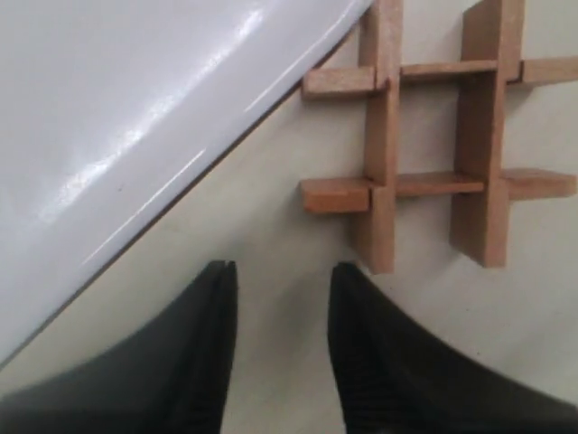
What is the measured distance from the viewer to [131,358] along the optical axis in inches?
2.72

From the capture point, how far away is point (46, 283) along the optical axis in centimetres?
14.3

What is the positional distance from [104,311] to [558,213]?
151 millimetres

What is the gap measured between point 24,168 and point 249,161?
69 millimetres

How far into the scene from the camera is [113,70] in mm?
136

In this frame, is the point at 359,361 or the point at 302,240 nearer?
the point at 359,361

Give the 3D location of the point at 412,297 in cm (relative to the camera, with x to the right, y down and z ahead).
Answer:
(4.2, 3.4, 14.9)

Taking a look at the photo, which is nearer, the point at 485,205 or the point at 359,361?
the point at 359,361

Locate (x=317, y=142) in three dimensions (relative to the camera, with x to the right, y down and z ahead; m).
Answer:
(0.010, -0.017, 0.142)

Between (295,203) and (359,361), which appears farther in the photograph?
(295,203)

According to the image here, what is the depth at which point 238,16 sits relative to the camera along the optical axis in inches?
5.28

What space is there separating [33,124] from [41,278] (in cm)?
4.9

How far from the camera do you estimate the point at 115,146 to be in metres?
0.14

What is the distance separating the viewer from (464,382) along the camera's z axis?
0.06m

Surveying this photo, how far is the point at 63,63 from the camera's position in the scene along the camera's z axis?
0.14 meters

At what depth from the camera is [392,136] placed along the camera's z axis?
0.12m

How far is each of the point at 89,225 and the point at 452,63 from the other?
117 mm
